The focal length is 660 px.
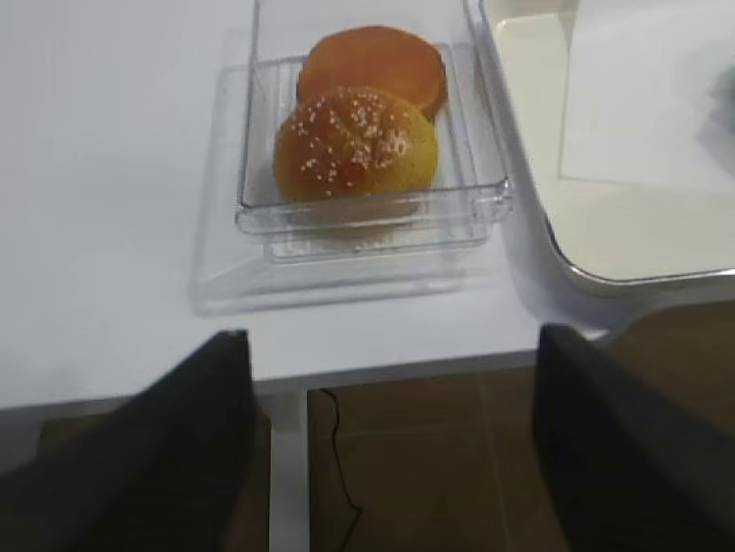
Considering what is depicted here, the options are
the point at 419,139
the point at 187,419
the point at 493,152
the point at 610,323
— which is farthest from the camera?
the point at 493,152

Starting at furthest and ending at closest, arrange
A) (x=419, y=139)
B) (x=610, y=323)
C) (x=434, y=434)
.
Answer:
(x=434, y=434) → (x=419, y=139) → (x=610, y=323)

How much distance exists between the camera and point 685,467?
72 millimetres

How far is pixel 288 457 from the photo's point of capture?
44.32 inches

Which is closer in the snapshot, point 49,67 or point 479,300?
point 479,300

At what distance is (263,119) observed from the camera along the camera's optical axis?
41.7 centimetres

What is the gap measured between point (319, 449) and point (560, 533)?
1.328 feet

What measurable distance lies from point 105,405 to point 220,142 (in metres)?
0.174

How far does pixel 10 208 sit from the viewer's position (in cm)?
39.8

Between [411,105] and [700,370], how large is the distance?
0.986 metres

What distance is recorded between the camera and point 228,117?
0.427 meters

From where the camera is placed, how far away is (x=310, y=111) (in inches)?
14.25

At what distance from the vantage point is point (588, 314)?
324 millimetres

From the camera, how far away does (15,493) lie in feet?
0.224

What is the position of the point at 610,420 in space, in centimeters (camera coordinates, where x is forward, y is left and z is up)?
(8.6, -3.1, -1.9)

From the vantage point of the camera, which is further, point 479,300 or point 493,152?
point 493,152

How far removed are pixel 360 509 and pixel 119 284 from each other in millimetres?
827

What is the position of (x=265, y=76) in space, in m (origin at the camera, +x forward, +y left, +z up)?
(0.449, 0.070, 0.137)

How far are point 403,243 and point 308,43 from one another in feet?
0.641

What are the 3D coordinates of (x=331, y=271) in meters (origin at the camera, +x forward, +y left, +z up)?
(0.351, 0.019, 0.003)

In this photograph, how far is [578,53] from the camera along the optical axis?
0.431 m

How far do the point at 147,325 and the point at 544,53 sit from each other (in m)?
0.303

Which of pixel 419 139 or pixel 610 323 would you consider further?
pixel 419 139
